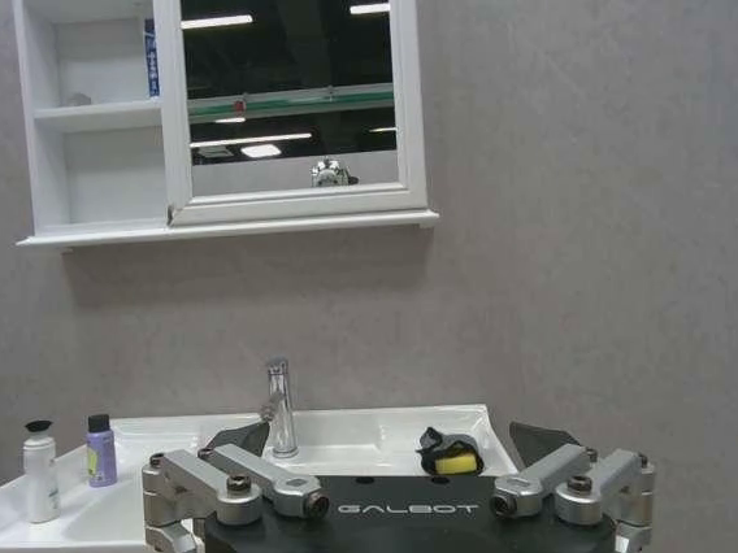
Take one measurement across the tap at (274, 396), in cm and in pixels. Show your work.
Physical span ≈ 19.6 cm
Opposite edges: (270, 359), (282, 457)
Span in the image = √((282 - 270)² + (457 - 359)²) = 99 px
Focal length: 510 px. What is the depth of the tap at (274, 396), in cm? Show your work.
Distance = focal length · physical span / span in the image = 510 · 19.6 / 99 = 101.0 cm
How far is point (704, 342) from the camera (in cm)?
101.1
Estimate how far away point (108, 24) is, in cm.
101.9
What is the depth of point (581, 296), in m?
1.021
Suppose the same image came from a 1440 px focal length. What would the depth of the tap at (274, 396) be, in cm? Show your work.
Distance = focal length · physical span / span in the image = 1440 · 19.6 / 99 = 285.1 cm
